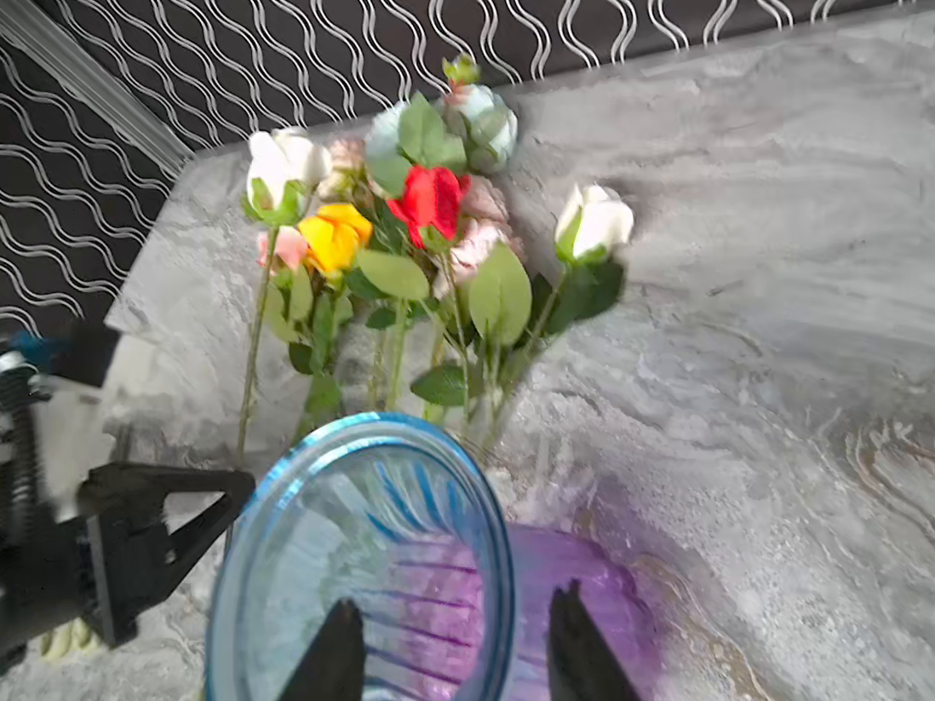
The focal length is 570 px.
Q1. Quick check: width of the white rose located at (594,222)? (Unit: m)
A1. 0.053 meters

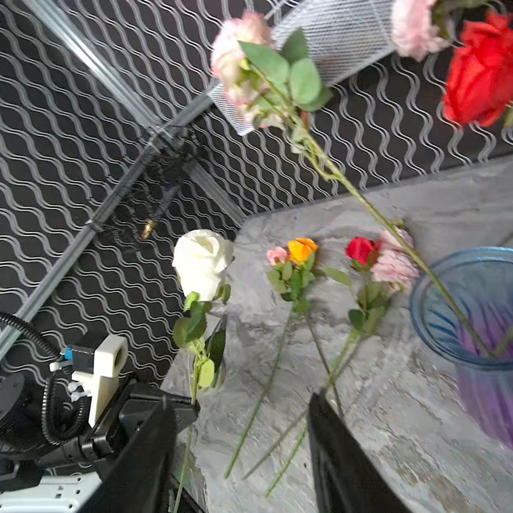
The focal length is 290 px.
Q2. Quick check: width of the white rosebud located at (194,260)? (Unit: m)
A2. 0.053 meters

